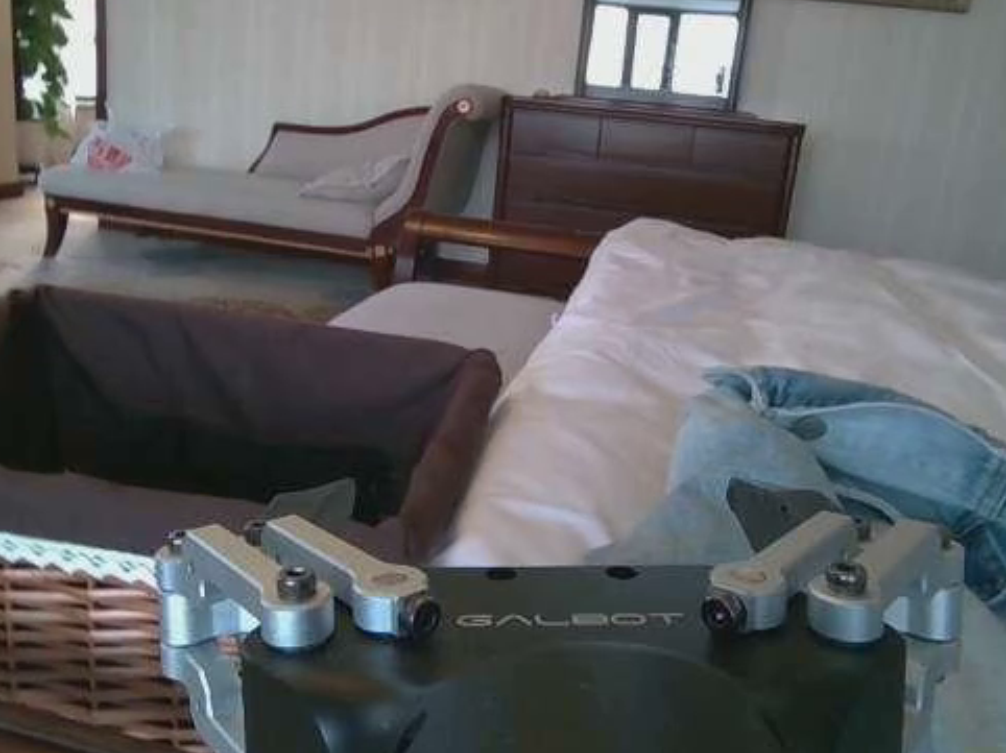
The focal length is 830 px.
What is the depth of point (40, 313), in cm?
73.0
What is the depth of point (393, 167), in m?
3.218
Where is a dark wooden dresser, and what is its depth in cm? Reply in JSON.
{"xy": [591, 165], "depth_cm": 325.9}
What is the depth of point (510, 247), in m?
1.892
